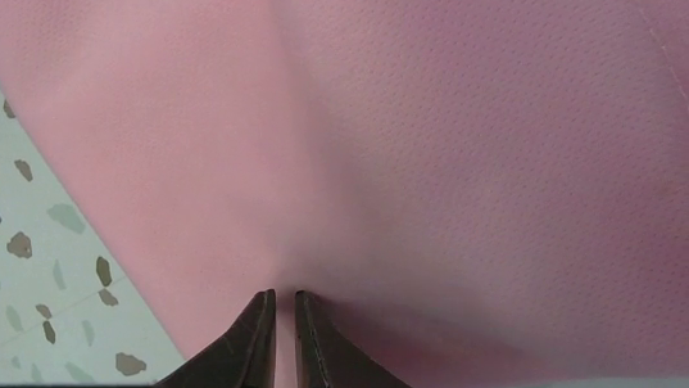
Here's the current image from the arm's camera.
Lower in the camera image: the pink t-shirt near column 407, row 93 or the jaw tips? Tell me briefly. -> The jaw tips are lower in the camera image.
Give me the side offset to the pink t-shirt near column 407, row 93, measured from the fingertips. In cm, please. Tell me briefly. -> 2.7 centimetres to the right.
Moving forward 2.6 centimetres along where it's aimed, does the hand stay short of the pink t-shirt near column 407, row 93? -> No.
